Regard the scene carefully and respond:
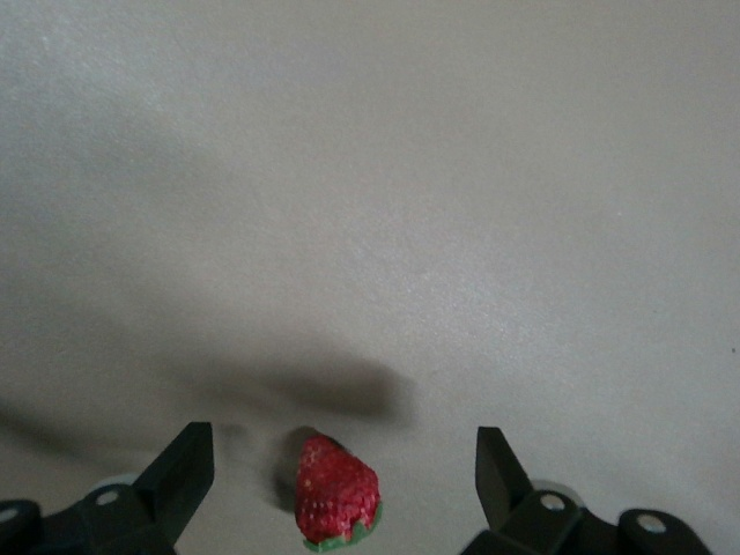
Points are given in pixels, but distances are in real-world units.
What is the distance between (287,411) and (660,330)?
0.556 feet

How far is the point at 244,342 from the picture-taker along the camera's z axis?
0.513 feet

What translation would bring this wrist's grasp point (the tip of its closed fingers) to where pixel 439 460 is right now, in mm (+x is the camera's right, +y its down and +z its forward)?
(37, 10, 17)

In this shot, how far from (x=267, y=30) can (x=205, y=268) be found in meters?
0.082

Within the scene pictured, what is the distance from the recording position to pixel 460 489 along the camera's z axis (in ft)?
0.607

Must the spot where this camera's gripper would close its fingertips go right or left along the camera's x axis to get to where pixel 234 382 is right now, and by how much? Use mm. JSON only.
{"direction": "left", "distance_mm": 39}

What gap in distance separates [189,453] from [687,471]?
228mm

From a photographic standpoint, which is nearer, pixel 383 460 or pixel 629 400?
pixel 383 460

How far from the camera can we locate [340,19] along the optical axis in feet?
0.503

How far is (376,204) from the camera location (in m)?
0.163

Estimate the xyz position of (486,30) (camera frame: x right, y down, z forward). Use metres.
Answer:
(0.042, -0.095, 0.167)

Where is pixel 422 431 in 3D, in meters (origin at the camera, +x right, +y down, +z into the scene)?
(0.019, 0.059, 0.178)

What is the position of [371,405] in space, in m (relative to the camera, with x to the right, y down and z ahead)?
(-0.001, 0.047, 0.171)

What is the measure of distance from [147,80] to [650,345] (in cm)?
22.7

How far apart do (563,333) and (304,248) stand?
115mm

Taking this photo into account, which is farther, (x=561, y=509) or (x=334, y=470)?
(x=334, y=470)

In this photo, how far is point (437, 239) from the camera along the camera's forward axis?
171 mm

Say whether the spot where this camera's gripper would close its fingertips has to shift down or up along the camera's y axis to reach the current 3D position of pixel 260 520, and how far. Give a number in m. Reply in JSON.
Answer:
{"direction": "down", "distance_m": 0.026}

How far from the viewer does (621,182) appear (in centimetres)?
18.9

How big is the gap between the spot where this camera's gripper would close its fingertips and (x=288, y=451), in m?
0.021

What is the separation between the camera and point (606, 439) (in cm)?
20.2

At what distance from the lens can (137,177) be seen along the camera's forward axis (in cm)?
14.2

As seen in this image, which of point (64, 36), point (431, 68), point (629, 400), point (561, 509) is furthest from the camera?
point (629, 400)

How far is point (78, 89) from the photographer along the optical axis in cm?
13.6

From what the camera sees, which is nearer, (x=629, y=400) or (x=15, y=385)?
(x=15, y=385)

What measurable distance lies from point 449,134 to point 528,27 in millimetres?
54

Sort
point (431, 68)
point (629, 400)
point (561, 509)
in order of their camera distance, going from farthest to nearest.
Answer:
point (629, 400) → point (431, 68) → point (561, 509)
